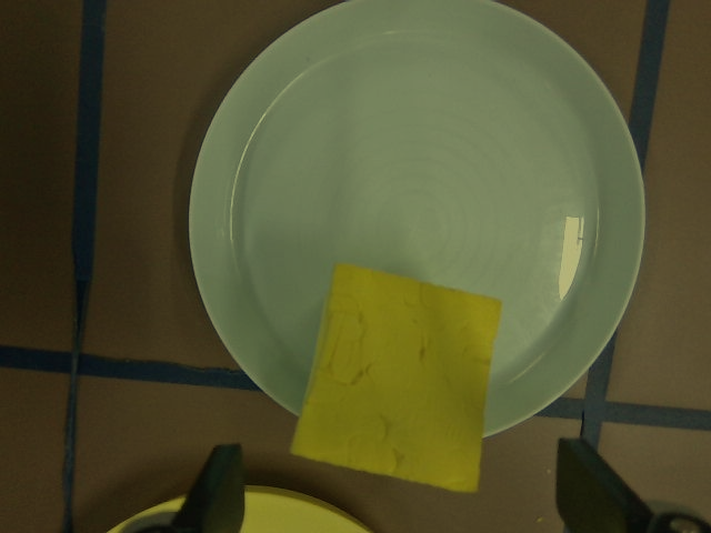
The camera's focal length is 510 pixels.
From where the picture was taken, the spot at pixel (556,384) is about 22 cm away.
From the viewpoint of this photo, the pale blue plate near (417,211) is 22 cm away.
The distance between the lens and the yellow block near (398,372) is 17 cm.
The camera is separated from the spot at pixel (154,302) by 23 cm.
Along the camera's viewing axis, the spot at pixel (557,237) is 22 cm out.
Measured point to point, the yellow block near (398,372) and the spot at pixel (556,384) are 9 cm apart.
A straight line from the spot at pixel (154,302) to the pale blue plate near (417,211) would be 12 cm long.
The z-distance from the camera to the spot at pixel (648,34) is 22 cm.
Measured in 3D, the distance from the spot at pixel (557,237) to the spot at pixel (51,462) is 25 cm.
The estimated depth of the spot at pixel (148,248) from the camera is 23 cm.
